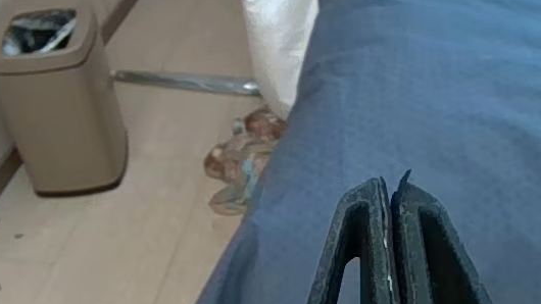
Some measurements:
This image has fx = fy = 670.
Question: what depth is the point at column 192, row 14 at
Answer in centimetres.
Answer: ~166.9 cm

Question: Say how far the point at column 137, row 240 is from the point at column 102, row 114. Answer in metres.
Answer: ~0.218 m

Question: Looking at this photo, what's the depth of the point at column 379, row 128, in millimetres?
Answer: ~402 mm

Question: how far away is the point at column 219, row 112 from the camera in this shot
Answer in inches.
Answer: ~53.2 in

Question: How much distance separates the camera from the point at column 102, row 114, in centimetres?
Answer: ~114.6 cm

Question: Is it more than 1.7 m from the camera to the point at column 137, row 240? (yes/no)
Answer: No

